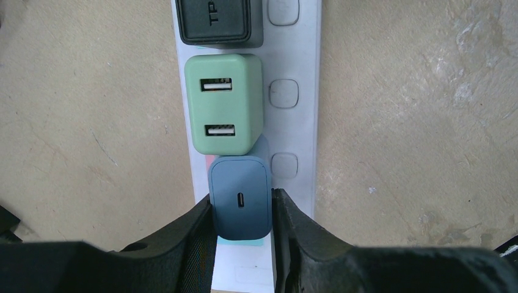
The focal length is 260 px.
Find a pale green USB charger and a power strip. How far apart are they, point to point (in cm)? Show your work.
Pale green USB charger: at (223, 76), depth ≈ 10.8 cm
Power strip: at (288, 52), depth ≈ 14.1 cm
Difference in the image plane ≈ 3.7 cm
Depth difference = 14.1 − 10.8 = 3.3 cm
Total distance = √(difference in the image plane² + depth difference²) = √(3.7² + 3.3²) = 5.0 cm
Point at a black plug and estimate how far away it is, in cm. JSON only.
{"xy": [220, 24], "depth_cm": 9.3}
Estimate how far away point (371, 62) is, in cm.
15.9
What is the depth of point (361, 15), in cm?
15.1
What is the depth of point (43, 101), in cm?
19.9
